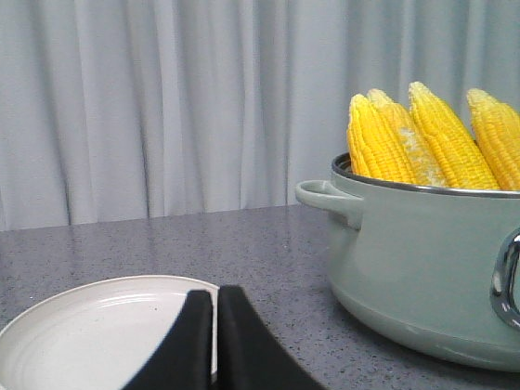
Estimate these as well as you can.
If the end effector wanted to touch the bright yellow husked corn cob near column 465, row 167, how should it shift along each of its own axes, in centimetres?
right 23.7 centimetres, down 5.5 centimetres, forward 30.6 centimetres
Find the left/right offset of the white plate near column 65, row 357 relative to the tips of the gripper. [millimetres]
left 113 millimetres
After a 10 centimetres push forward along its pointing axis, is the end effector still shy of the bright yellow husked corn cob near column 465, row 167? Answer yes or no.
yes
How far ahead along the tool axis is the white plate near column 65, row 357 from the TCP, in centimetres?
19.8 centimetres
